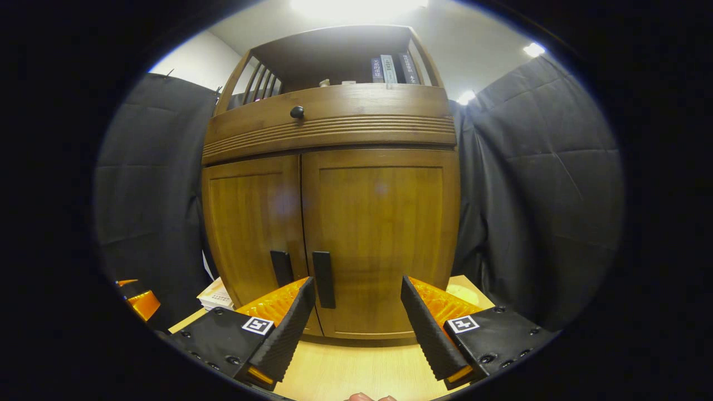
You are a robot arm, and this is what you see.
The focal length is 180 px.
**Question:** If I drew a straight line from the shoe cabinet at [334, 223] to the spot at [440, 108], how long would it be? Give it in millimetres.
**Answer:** 308 millimetres

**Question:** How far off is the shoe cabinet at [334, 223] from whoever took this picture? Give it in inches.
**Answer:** 12 inches

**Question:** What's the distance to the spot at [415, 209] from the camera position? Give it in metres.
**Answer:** 0.29 metres

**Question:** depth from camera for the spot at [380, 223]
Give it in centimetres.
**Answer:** 30 centimetres

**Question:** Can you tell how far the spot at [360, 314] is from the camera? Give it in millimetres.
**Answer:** 329 millimetres

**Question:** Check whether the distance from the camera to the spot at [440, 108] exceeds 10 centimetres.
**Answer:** Yes

